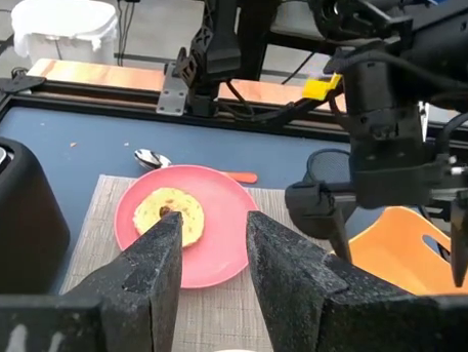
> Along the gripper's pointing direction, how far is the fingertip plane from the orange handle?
41.7cm
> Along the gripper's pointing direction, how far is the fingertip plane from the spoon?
41.5cm
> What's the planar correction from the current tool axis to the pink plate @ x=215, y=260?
right: 2.2cm and down: 20.6cm
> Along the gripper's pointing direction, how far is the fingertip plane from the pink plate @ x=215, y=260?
27.5cm
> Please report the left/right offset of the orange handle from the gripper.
right: 8.3cm
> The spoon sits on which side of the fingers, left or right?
left
